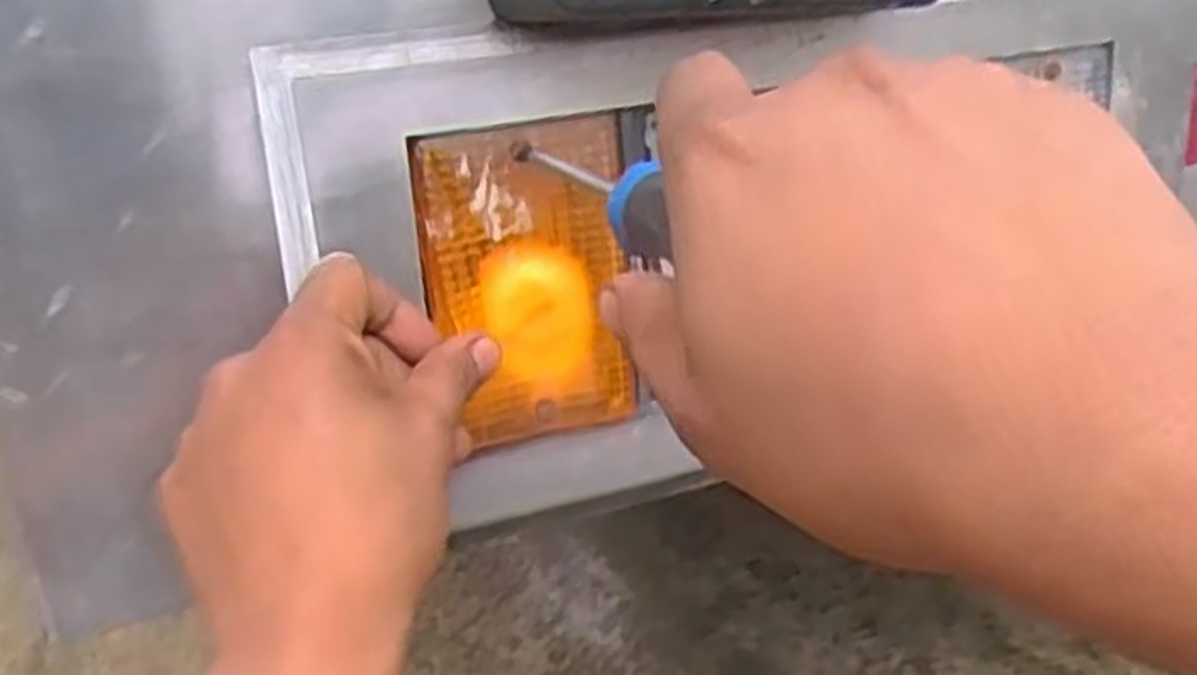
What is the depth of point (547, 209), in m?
0.415
